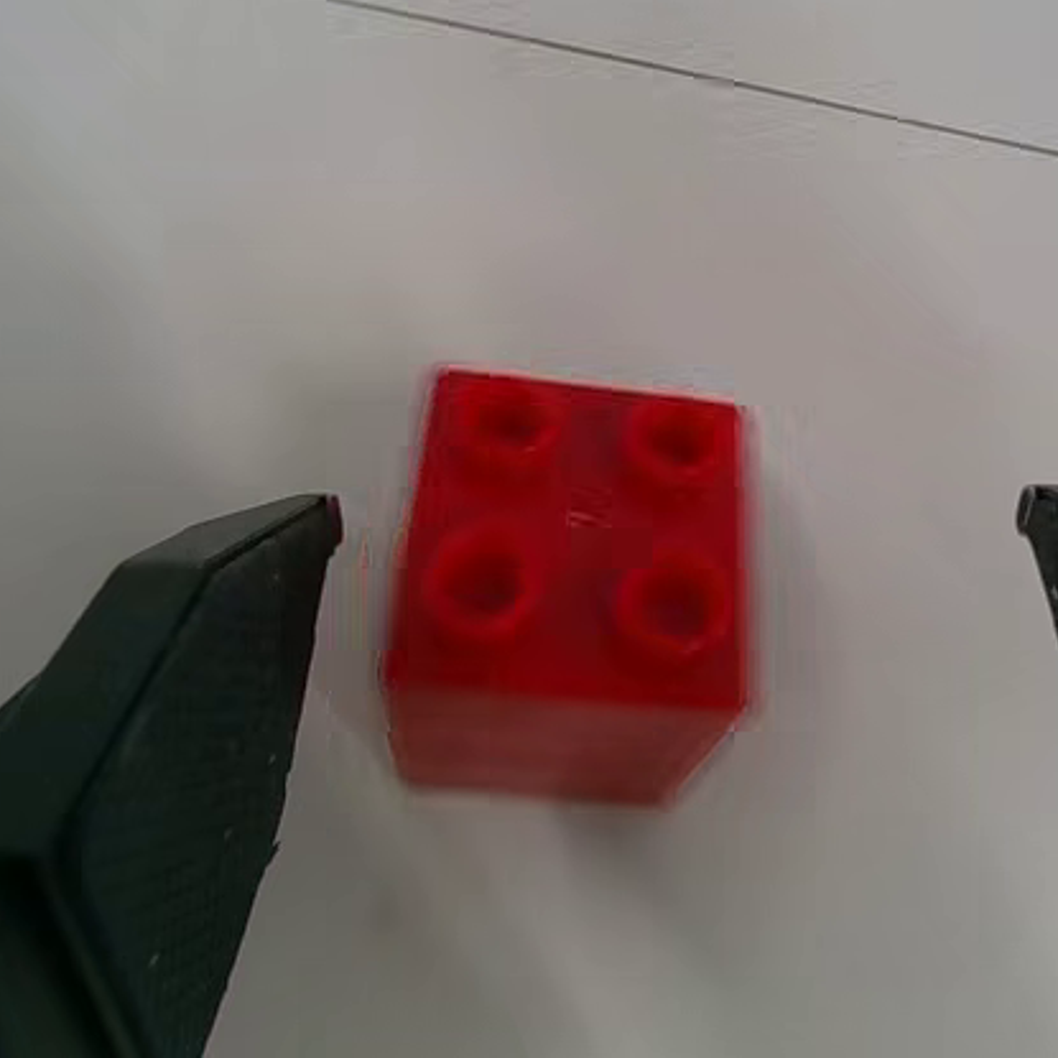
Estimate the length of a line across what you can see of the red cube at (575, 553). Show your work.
Real span: about 4.6 cm
Edges: (553, 800), (591, 386)
Apparent span = sqrt((591 - 553)^2 + (800 - 386)^2) = 416 px
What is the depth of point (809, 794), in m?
0.112
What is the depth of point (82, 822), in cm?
5.6
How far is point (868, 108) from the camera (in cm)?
18.3
